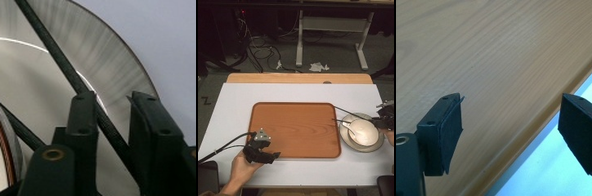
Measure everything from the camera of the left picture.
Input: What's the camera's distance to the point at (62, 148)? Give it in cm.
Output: ~7.3 cm
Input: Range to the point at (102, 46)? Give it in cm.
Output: ~13.0 cm
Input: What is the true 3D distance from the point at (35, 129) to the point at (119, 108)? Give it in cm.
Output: ~4.8 cm
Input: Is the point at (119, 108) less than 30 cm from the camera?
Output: Yes
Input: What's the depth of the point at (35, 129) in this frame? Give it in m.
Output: ~0.137 m
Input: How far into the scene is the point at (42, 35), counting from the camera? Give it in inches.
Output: ~5.5 in
